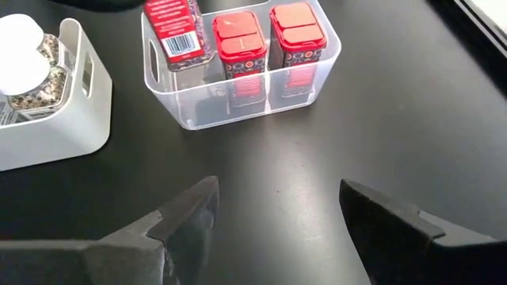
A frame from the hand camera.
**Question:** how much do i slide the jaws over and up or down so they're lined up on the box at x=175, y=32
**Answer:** left: 8.4 centimetres, then up: 6.8 centimetres

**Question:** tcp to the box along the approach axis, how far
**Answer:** 15.4 centimetres

